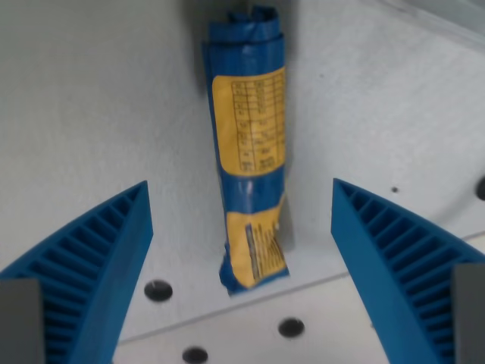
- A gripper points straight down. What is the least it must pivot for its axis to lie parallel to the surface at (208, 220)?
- Around 90 degrees
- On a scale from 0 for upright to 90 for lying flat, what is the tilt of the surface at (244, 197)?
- Around 74 degrees
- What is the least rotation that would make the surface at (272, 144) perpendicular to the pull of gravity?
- Around 30 degrees
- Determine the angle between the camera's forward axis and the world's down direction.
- Around 27 degrees
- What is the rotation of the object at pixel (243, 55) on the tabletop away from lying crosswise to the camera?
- Around 86 degrees
